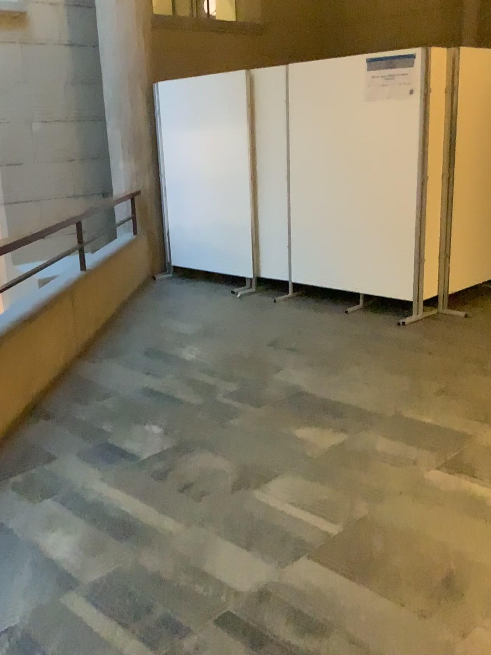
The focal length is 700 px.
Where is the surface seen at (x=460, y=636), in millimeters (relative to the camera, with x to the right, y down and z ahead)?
(619, 895, 2048)

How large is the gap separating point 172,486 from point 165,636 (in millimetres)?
934

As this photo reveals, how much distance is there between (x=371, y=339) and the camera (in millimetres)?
4858

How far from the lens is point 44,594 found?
2286 millimetres

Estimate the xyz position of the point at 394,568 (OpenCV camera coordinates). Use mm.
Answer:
(500, 810, 2371)

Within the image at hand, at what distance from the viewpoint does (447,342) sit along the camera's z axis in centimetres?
474

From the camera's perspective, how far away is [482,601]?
2192 mm

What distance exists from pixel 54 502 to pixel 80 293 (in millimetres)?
2308

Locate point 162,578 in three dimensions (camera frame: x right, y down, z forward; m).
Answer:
(-0.28, 0.85, 2.37)

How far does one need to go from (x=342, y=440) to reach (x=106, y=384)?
156 cm

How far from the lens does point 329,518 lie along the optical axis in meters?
2.69

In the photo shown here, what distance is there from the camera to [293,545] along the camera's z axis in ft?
8.30

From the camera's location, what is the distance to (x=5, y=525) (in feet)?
8.84

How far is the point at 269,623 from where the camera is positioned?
213 centimetres

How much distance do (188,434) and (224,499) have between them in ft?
2.23

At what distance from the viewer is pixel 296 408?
3749mm
